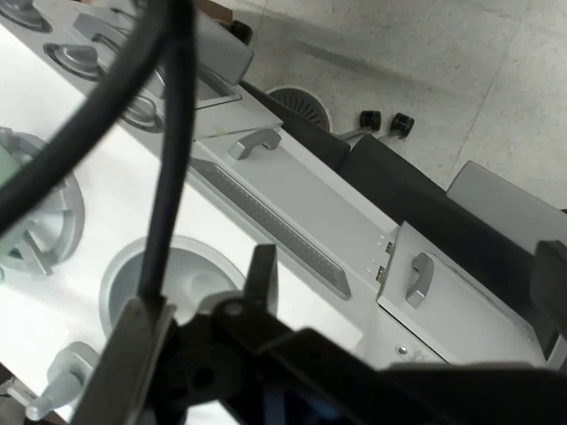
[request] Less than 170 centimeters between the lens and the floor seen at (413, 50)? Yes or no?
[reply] yes
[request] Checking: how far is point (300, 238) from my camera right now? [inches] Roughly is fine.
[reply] about 18 inches
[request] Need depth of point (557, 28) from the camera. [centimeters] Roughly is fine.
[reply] about 103 centimeters
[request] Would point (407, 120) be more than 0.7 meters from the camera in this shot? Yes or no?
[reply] yes
